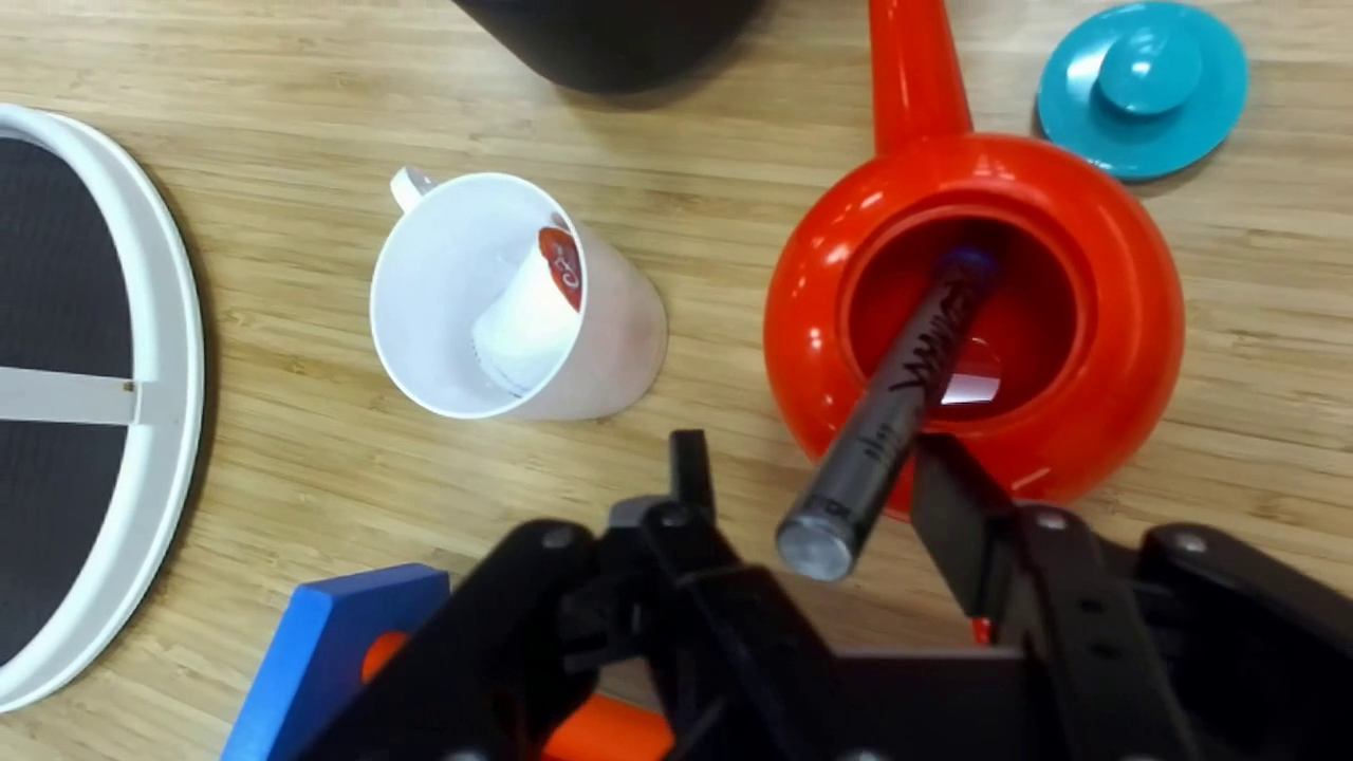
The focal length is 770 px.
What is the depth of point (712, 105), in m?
0.296
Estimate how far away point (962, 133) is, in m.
0.197
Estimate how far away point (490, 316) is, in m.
0.262
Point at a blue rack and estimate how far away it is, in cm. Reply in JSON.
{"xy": [313, 655], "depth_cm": 21.9}
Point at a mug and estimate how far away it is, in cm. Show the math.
Location: (623, 329)
Edges: (514, 418), (523, 180)
Apparent span = sqrt((523 - 514)^2 + (418 - 180)^2) = 238 px
True span: about 6.9 cm
Distance from the camera = focal length * true span / apparent span = 770 * 6.9 / 238 = 22.3 cm
